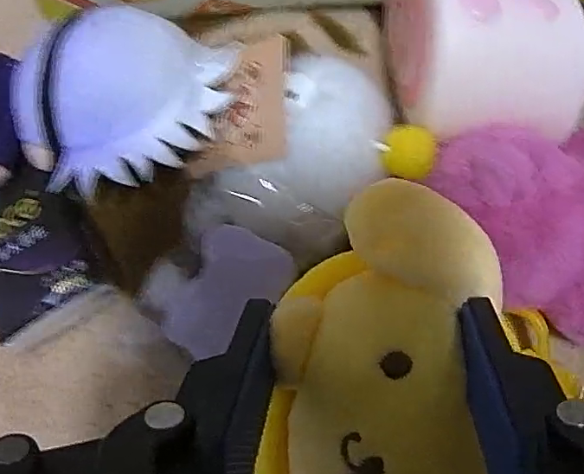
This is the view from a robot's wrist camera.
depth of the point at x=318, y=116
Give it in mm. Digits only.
150
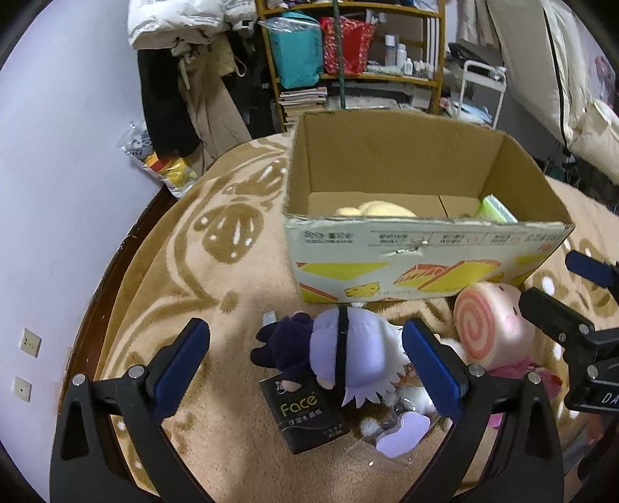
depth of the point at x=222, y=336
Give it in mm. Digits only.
206
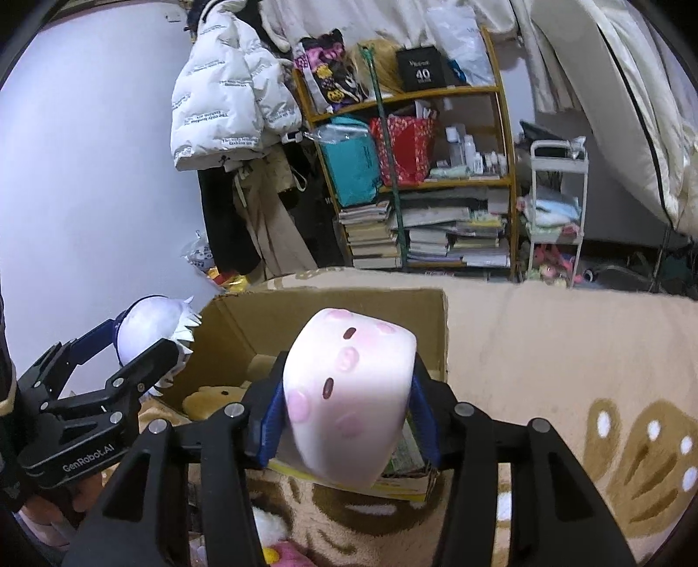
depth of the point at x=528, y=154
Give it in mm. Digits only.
557
